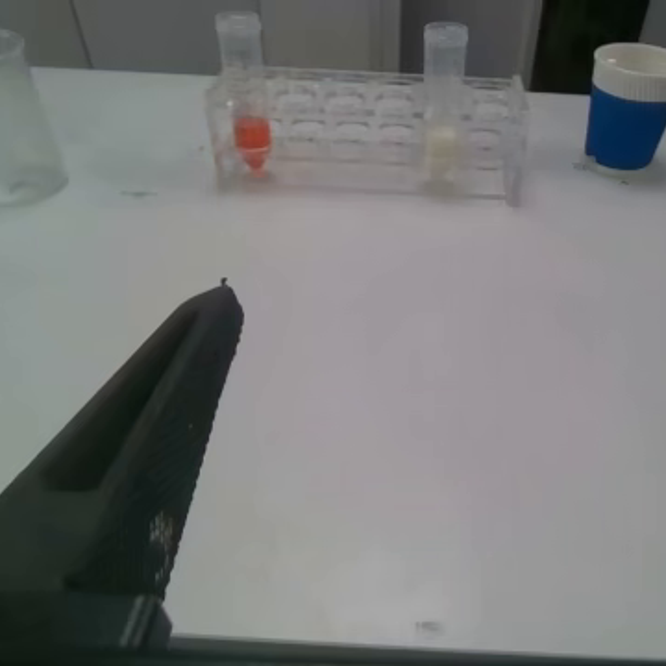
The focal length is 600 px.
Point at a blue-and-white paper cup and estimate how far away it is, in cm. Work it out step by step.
Position in the image: (639, 73)
Opposite edges: (633, 170), (645, 44)
Size in the image = √((645 − 633)² + (170 − 44)²) = 127 px
Actual size ≈ 10.2 cm
Depth = focal length × actual size ÷ size in the image = 600 × 10.2 ÷ 127 = 48.2 cm
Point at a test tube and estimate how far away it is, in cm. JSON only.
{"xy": [252, 111], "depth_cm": 46.3}
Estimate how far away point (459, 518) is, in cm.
27.7
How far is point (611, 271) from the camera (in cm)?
41.8
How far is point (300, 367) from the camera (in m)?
0.341
